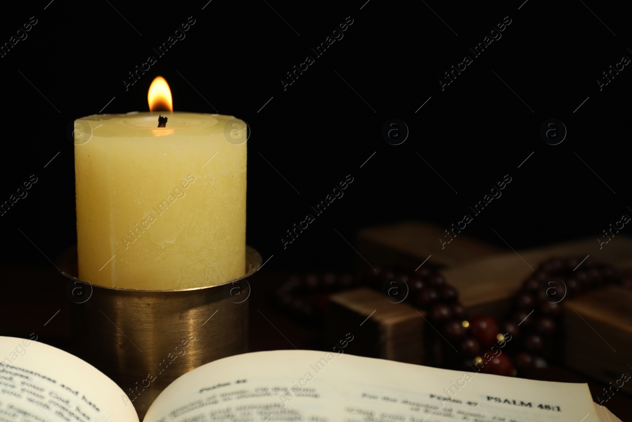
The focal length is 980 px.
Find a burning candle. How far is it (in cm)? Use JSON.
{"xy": [160, 196], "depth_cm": 35.0}
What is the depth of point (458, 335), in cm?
41.8
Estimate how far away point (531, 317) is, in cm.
44.2
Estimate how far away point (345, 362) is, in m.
0.35
